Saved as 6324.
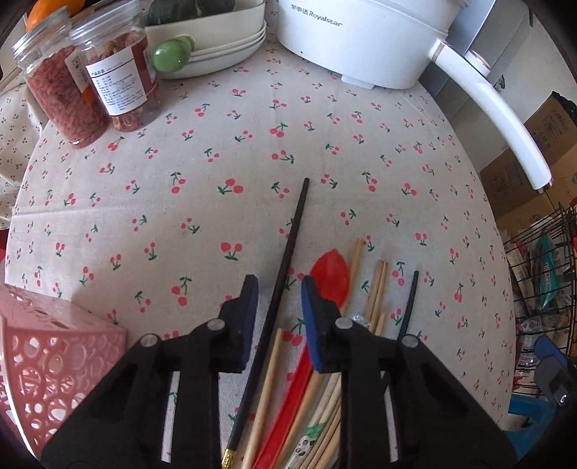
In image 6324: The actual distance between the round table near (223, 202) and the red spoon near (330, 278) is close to 0.085 m.
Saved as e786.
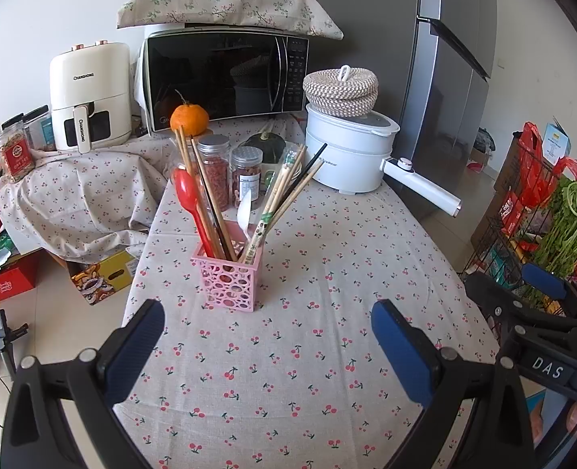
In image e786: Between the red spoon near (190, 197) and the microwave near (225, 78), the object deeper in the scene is the microwave.
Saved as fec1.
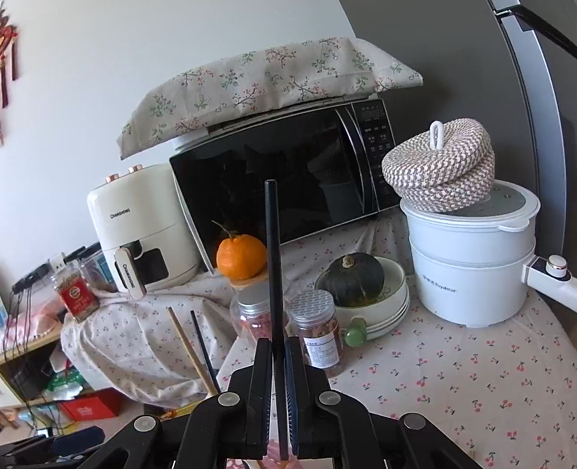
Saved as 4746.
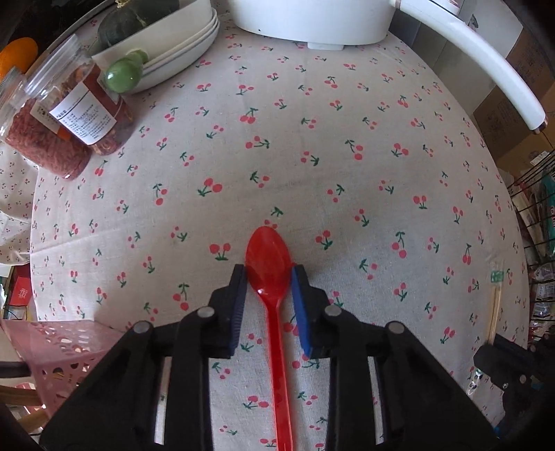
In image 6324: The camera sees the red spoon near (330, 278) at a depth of 0.130 m.
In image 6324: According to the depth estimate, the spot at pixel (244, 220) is 0.144 m from the camera.
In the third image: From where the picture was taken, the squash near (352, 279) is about 0.395 m away.
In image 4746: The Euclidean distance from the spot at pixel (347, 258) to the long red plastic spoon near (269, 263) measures 0.049 m.
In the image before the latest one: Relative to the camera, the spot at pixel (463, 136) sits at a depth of 0.293 m.
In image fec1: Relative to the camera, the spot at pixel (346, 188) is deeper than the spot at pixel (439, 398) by 0.297 m.
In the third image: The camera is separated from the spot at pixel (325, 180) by 0.537 m.
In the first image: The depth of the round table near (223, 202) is 0.146 m.
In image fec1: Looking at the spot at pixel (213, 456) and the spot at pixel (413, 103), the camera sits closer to the spot at pixel (213, 456).
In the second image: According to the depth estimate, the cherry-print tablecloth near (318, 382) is 0.261 m from the camera.
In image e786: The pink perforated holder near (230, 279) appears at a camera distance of 0.284 m.
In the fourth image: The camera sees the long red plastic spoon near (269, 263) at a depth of 0.120 m.
